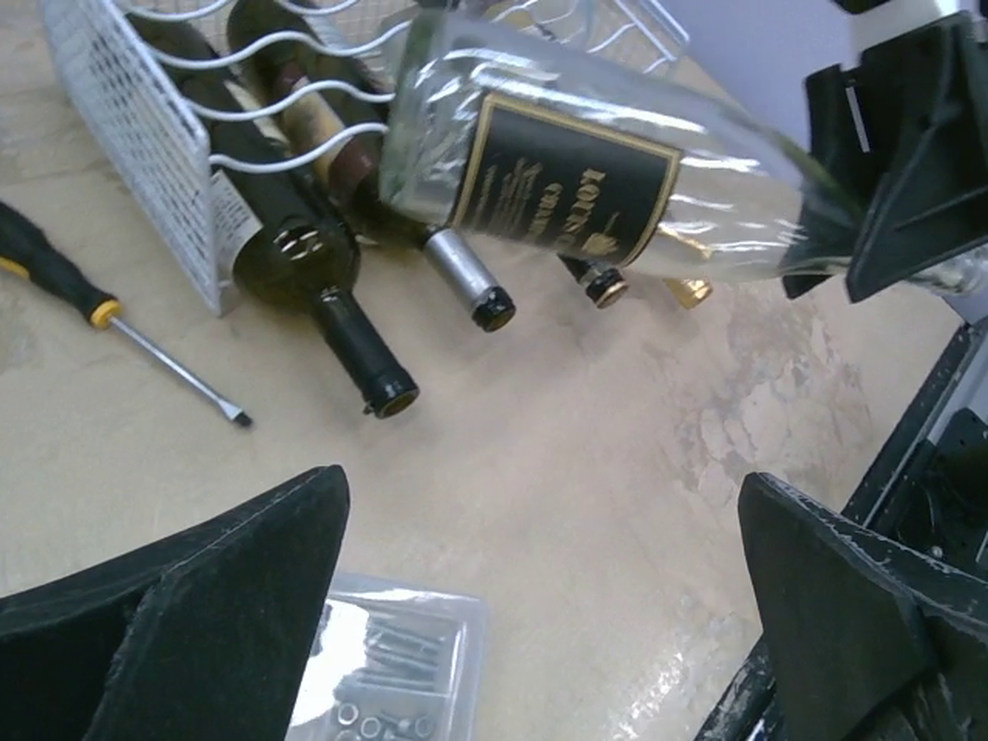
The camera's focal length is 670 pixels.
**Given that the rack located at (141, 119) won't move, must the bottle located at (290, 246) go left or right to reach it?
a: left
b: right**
a

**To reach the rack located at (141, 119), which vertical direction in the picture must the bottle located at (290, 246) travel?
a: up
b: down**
a

